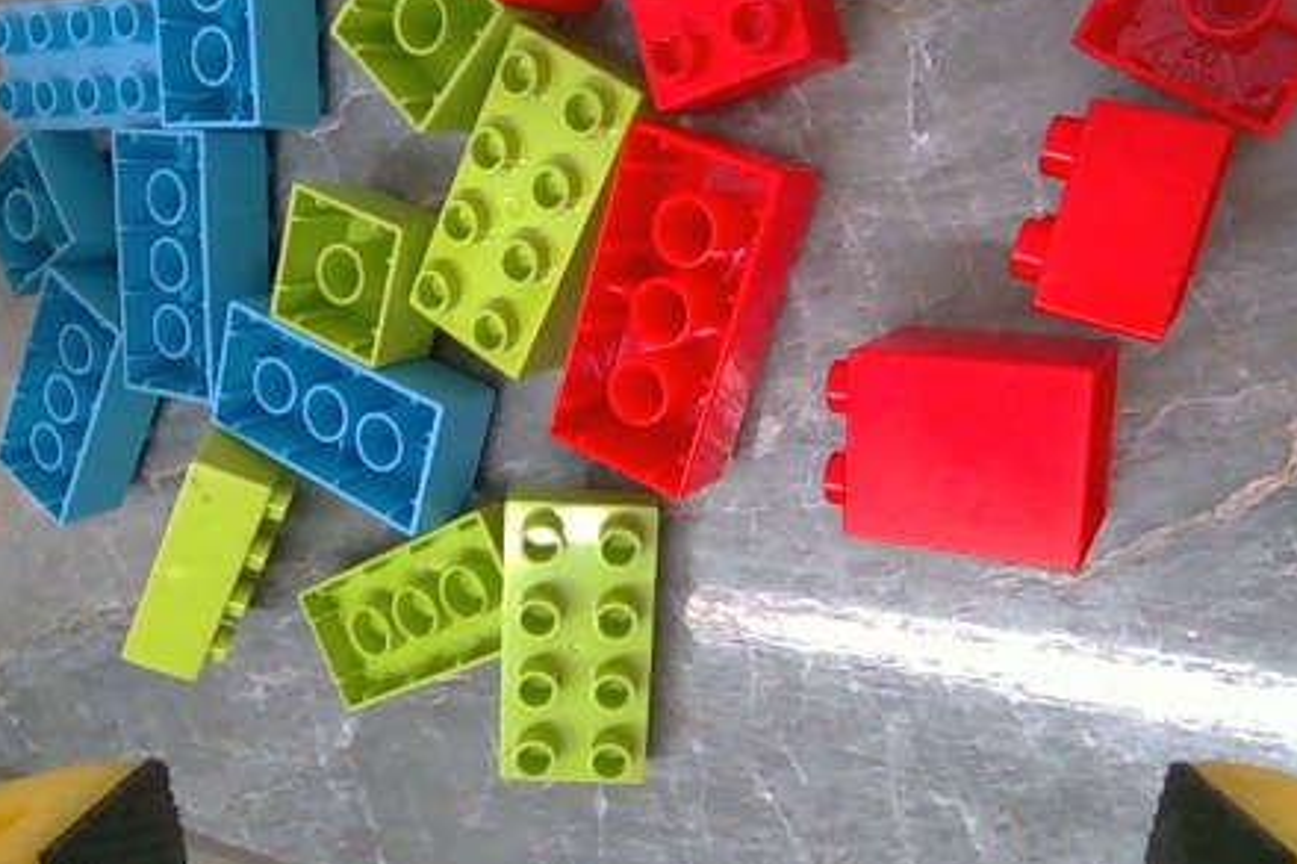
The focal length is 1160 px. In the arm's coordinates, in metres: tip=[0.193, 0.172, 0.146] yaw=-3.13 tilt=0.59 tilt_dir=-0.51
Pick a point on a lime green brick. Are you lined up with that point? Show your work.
Lime green brick: pixel (582, 635)
Where the gripper would land: (986, 509)
Error right in the image ≈ -0.087 m
Error up in the image ≈ -0.044 m
Image right, in the arm's axes = (cos(yaw), sin(yaw)) = (cos(-3.13), sin(-3.13)) = (-1.000, -0.012)
Image up, in the arm's axes = (-sin(yaw), cos(yaw)) = (0.012, -1.000)
Move = error right × image right + error up × image up = -0.087 × (-1.000, -0.012) + (-0.044) × (0.012, -1.000) = (0.086, 0.045) m
Target = tip + move = (0.193, 0.172) + (0.086, 0.045) = (0.279, 0.217) m
Distance to move = √(0.086² + 0.045²) = 0.097 m
Lined up (within 0.02 m)? 0.097 ≥ 0.02, so no
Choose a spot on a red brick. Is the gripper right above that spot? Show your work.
Red brick: pixel (971, 443)
Where the gripper would land: (986, 509)
Error right in the image ≈ -0.002 m
Error up in the image ≈ 0.010 m
Image right, in the arm's axes = (cos(yaw), sin(yaw)) = (cos(-3.13), sin(-3.13)) = (-1.000, -0.012)
Image up, in the arm's axes = (-sin(yaw), cos(yaw)) = (0.012, -1.000)
Move = error right × image right + error up × image up = -0.002 × (-1.000, -0.012) + 0.010 × (0.012, -1.000) = (0.002, -0.010) m
Target = tip + move = (0.193, 0.172) + (0.002, -0.010) = (0.195, 0.162) m
Distance to move = √(0.002² + (-0.010)²) = 0.010 m
Lined up (within 0.02 m)? 0.010 < 0.02, so yes
